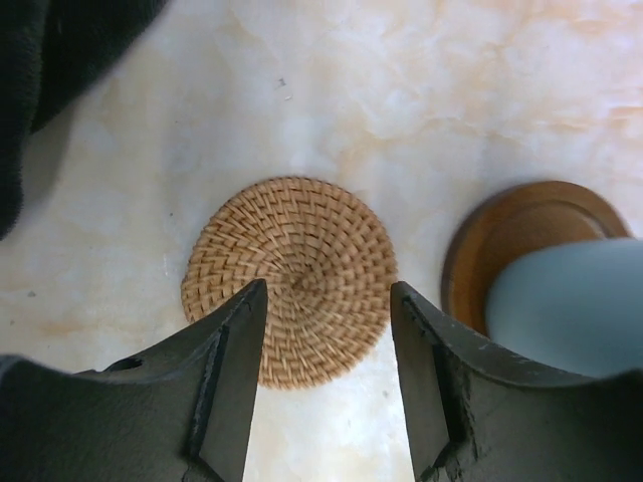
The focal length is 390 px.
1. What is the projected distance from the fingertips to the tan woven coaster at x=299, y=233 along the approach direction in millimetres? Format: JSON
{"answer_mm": 37}
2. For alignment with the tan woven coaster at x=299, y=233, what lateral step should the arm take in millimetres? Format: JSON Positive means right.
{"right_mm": -13}
